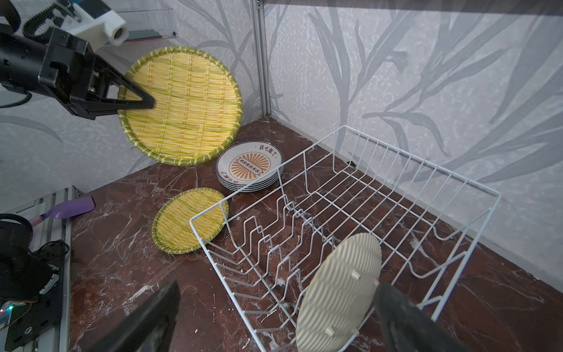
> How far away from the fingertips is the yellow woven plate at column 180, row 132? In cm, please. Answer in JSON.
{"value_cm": 28.5}
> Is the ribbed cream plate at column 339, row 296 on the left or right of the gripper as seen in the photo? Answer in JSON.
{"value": "right"}
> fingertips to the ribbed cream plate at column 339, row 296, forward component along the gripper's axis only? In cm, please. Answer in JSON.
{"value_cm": 9.2}
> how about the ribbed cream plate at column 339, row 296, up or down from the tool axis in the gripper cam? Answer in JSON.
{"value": "down"}
